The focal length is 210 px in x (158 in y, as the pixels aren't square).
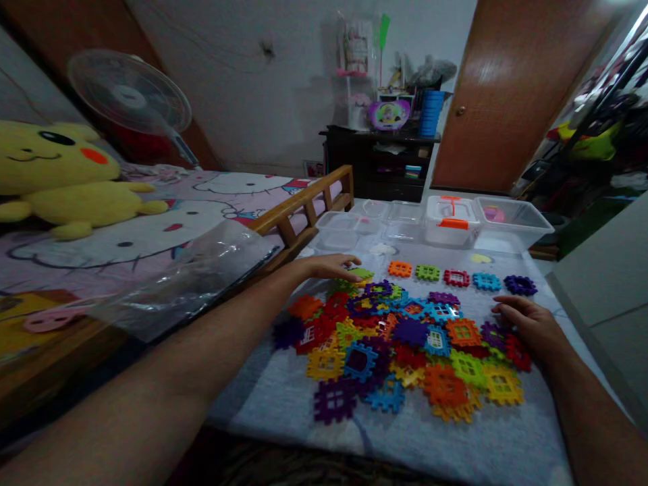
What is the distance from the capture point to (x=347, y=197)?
1100 mm

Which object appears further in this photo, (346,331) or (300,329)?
(300,329)

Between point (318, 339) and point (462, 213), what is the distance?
50.9 centimetres

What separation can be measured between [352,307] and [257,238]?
0.31 metres

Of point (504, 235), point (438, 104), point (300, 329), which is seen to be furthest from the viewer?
point (438, 104)

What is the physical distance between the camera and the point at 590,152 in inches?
34.06

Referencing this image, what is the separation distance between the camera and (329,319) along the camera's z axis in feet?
1.21

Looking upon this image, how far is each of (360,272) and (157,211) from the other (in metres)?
0.93

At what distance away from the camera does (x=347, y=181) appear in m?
1.09

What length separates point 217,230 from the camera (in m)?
0.53

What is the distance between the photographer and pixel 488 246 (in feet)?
1.63

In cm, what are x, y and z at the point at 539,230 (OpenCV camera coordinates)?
(50.4, -3.9, 37.9)

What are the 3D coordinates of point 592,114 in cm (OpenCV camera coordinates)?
(101.6, -67.0, 54.2)

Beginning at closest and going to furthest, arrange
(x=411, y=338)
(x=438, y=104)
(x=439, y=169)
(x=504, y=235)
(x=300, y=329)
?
(x=411, y=338), (x=300, y=329), (x=504, y=235), (x=438, y=104), (x=439, y=169)

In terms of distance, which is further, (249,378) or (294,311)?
(294,311)

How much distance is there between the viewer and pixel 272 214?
625mm

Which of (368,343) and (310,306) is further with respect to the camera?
(310,306)

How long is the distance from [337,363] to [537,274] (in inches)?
20.00

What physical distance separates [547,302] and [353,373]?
0.42m

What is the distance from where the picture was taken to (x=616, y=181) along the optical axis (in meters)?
0.66

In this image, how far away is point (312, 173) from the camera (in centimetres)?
255.6

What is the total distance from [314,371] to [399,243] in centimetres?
40.6

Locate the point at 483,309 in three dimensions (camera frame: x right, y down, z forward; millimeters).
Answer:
(311, 177, 351)
